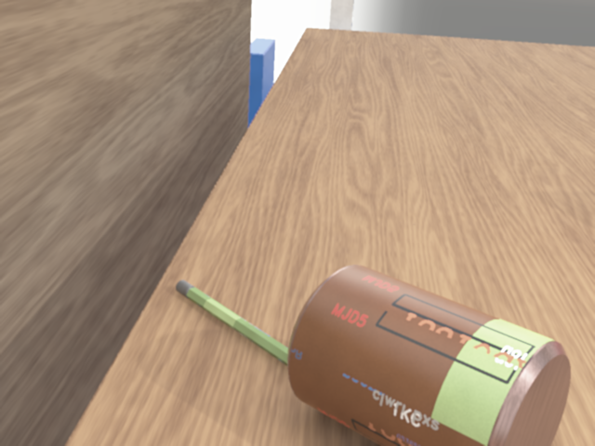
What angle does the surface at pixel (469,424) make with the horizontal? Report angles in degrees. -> 70
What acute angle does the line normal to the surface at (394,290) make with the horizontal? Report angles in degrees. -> 89
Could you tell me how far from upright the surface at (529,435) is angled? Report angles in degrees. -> 0
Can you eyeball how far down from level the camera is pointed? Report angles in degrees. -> 21
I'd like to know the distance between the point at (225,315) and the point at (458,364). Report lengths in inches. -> 7.2
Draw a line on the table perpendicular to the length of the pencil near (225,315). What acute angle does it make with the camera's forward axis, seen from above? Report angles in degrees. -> 49
